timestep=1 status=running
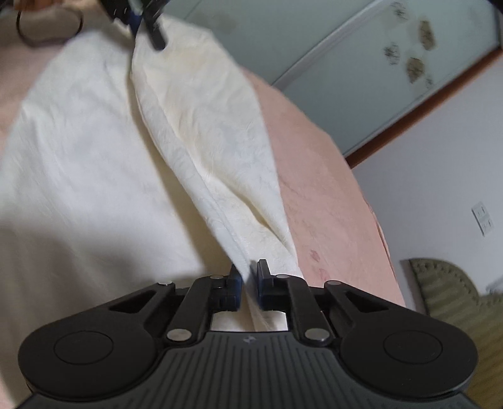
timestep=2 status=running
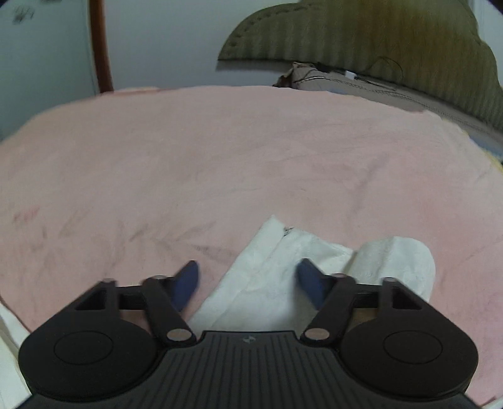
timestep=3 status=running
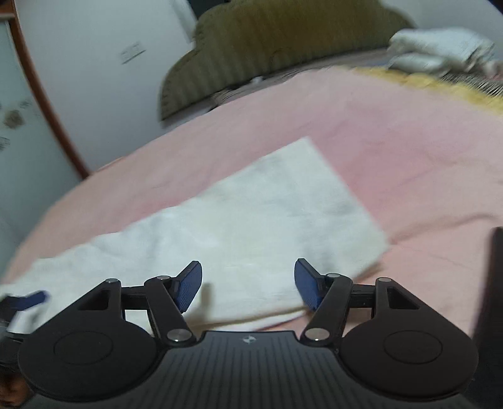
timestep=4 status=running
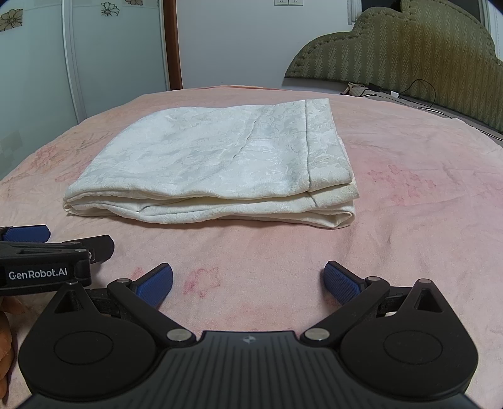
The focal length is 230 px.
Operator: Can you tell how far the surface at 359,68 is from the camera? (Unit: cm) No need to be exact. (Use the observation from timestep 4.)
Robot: 107 centimetres
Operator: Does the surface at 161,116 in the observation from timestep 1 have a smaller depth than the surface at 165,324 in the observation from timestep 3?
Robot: Nope
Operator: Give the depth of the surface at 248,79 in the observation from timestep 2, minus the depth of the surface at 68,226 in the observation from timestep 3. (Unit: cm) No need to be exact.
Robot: 67 centimetres
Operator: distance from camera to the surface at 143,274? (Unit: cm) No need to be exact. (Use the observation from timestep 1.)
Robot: 12 centimetres
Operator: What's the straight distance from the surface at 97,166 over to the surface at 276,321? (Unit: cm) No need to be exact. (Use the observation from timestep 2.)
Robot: 26 centimetres
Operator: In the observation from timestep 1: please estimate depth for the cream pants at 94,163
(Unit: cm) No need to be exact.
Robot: 13 centimetres
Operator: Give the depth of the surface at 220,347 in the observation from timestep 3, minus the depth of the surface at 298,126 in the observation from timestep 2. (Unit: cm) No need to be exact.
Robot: -26 centimetres
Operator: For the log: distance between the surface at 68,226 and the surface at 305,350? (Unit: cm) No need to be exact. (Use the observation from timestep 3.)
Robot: 58 centimetres
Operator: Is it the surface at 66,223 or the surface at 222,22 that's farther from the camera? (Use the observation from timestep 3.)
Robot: The surface at 222,22
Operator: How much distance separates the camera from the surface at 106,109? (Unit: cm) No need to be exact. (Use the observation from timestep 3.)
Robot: 128 centimetres
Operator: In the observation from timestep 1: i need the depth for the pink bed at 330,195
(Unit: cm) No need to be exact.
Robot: 40 centimetres
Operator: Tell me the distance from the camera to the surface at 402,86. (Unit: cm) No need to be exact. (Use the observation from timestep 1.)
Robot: 100 centimetres
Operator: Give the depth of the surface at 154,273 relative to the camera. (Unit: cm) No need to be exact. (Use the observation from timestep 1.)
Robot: 13 centimetres
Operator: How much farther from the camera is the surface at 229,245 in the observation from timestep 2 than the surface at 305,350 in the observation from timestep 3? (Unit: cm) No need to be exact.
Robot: 12 centimetres
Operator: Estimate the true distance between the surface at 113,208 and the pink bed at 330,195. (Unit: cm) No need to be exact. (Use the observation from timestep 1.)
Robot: 36 centimetres
